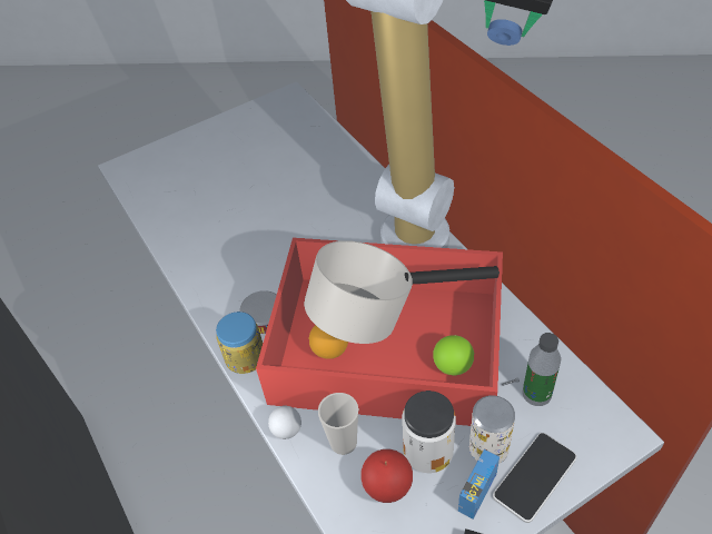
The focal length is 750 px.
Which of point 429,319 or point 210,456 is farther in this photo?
point 210,456

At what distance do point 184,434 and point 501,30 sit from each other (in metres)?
1.511

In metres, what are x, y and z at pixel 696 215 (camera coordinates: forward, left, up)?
(1.128, -0.516, 0.078)

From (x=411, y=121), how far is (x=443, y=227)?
34.2 centimetres

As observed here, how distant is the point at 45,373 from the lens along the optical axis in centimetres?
200.7

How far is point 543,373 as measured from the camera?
48.19 inches

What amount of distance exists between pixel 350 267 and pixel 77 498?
732mm

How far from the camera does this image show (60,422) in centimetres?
182.0

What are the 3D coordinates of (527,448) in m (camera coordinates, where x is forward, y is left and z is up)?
(1.245, -0.287, -0.304)

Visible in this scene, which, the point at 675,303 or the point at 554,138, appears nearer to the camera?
the point at 675,303

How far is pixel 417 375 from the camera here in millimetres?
1358

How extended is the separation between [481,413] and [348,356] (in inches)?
12.41

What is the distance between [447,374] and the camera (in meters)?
1.337

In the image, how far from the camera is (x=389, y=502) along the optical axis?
117.8 cm

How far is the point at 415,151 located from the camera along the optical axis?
1319mm

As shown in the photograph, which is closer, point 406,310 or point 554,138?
point 554,138

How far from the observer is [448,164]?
5.563 feet

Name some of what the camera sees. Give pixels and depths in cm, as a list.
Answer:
- jar [239,342]: 131.4 cm
- box [478,484]: 115.1 cm
- bottle [542,371]: 122.0 cm
